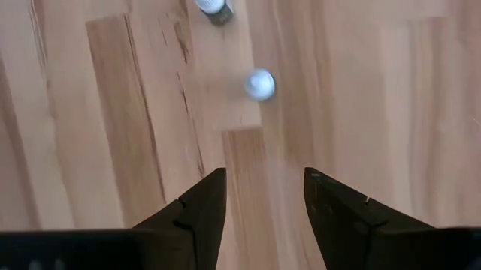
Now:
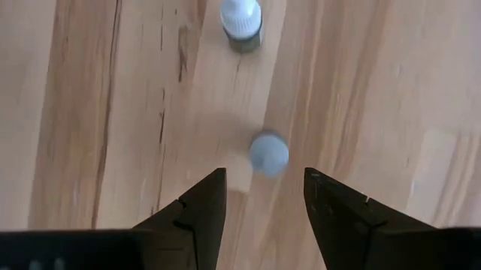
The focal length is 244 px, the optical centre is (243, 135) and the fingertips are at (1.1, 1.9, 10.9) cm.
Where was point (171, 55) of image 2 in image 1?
[174, 46]
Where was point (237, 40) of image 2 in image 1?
[212, 14]
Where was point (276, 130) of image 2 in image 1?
[264, 66]
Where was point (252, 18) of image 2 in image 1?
out of view
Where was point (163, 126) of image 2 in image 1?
[186, 101]
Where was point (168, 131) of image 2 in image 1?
[191, 103]
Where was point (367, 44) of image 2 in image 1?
out of view
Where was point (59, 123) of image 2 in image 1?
[116, 122]
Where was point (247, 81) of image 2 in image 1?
[233, 45]
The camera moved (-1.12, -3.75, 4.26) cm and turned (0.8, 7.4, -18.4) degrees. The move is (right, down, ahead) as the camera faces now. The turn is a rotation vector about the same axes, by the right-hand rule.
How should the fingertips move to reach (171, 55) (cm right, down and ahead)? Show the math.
Same point in image 1: (174, 46)
Lens distortion: small
With the camera's turn undone = (174, 46) rotated by (-0.8, -7.4, 18.4) degrees = (172, 24)
Parallax in y = 24 - 55 = -31 px
Pixels from centre = 24 - 135 = -111 px
Depth = (focal length × move down - pixels from centre × move ahead) / parallax = (244 × (-3.75) - (-111) × 4.26) / (-31) = (-915 - (-472.86)) / (-31) = -442.14 / (-31) = 14.3 cm
Right of the camera = (x - centre x) × depth / focal length = (171 - 243) × 14.3 / 244 = -4.2 cm
Down from the camera = (y - centre y) × depth / focal length = (55 - 135) × 14.3 / 244 = -4.7 cm
From the fingertips = (right, down, depth) - fingertips = (-4.2, -4.7, 14.3) - (1.1, 1.9, 10.9) = (-5.3, -6.6, 3.4) cm
If I closed now, would that point be between the fingertips? no
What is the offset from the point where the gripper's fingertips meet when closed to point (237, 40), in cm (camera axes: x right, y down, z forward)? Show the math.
Same point in image 1: (212, 14)
Lens distortion: small
With the camera's turn undone = (212, 14) rotated by (-0.8, -7.4, 18.4) degrees = (220, 8)
Parallax in y = 8 - 40 = -32 px
Pixels from centre = 8 - 135 = -127 px
Depth = (focal length × move down - pixels from centre × move ahead) / parallax = (244 × (-3.75) - (-127) × 4.26) / (-32) = (-915 - (-541.02)) / (-32) = -373.98 / (-32) = 11.7 cm
Right of the camera = (x - centre x) × depth / focal length = (237 - 243) × 11.7 / 244 = -0.3 cm
Down from the camera = (y - centre y) × depth / focal length = (40 - 135) × 11.7 / 244 = -4.6 cm
From the fingertips = (right, down, depth) - fingertips = (-0.3, -4.6, 11.7) - (1.1, 1.9, 10.9) = (-1.4, -6.5, 0.8) cm
If I closed now, would that point be between the fingertips? no
